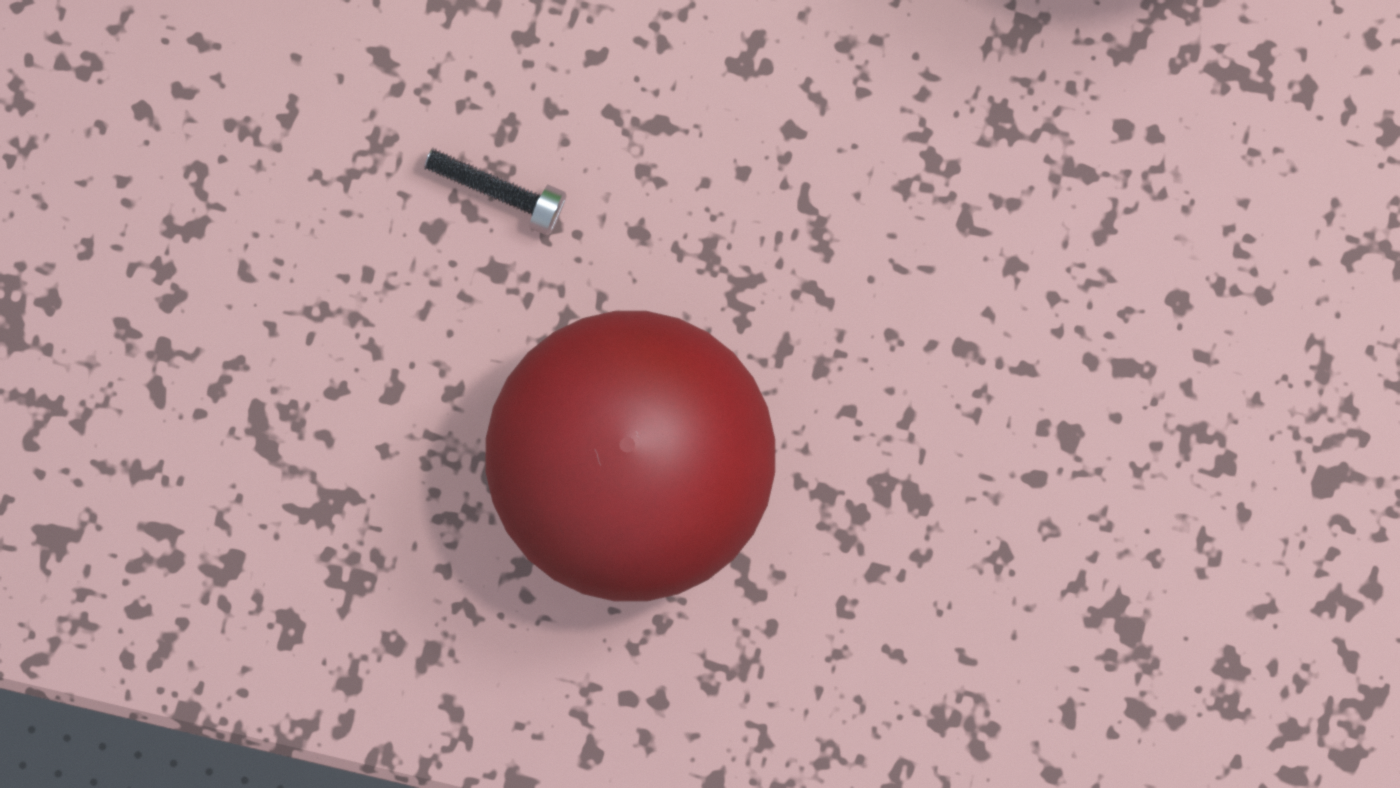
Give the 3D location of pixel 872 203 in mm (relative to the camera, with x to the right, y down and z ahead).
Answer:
(35, -38, 1105)

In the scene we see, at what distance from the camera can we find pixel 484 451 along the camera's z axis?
110.1 cm

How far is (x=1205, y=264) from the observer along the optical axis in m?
1.10

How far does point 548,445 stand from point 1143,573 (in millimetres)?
130

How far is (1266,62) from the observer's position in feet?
3.63

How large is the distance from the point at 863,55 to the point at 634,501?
0.385 ft

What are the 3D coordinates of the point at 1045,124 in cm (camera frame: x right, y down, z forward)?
(6.9, -5.4, 110.6)

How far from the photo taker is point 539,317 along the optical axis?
1.10m

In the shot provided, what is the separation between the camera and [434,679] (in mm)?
1097

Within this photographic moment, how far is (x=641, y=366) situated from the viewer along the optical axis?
1.05 metres

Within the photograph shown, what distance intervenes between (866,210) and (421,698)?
0.13 m

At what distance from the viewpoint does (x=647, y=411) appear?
1.04 meters

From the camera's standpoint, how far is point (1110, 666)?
3.596 ft

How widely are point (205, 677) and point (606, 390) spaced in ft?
0.36

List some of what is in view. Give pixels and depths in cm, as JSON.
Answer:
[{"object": "ball", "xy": [630, 456], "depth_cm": 104.4}]
